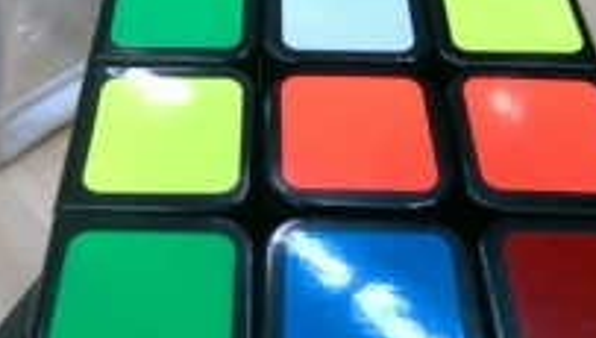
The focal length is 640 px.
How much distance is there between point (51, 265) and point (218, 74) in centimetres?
2.5

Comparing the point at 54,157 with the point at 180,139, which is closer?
the point at 180,139

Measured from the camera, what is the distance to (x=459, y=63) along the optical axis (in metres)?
0.065

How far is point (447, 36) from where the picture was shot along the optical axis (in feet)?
0.222

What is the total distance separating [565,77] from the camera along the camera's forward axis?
0.213 ft

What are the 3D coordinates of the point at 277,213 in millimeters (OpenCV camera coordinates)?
(-2, 4, 57)

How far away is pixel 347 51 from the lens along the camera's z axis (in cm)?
6.6

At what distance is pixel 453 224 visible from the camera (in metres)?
0.058

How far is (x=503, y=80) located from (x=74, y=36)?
126mm

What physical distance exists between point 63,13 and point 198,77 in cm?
11.9

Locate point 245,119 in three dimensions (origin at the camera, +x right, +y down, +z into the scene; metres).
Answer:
(-0.005, -0.005, 0.061)

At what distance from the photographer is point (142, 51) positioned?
6.5 centimetres

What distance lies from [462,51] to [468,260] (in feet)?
0.078

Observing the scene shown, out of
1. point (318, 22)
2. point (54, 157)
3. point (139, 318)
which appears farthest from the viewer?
point (54, 157)

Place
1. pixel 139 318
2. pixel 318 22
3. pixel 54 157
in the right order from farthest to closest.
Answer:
pixel 54 157 > pixel 318 22 > pixel 139 318

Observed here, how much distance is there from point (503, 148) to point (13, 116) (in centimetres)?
11.3

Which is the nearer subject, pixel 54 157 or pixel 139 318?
pixel 139 318

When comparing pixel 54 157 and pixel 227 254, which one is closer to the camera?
pixel 227 254

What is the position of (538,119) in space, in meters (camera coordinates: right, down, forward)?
(0.022, -0.005, 0.061)

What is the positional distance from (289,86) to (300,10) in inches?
0.44

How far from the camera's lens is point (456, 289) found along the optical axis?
51mm

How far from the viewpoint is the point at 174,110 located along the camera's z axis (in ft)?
0.200

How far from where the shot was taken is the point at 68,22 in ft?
0.539
